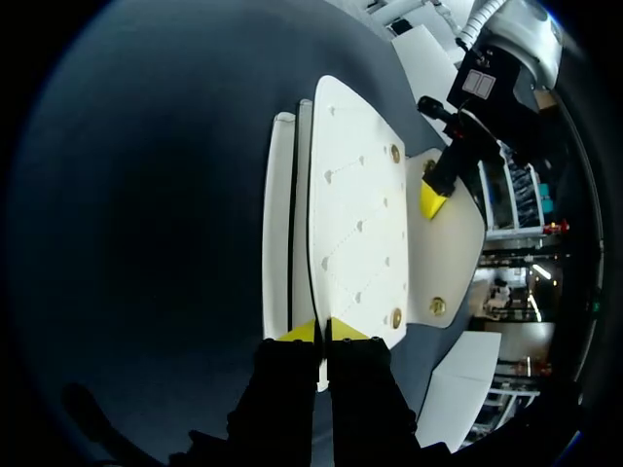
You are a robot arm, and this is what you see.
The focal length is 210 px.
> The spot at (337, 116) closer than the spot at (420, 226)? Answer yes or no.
Yes
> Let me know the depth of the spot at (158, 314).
0.09 m
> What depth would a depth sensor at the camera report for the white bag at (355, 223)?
0.13 m
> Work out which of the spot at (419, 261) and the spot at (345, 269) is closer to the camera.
The spot at (345, 269)
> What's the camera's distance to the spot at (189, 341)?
0.10 m
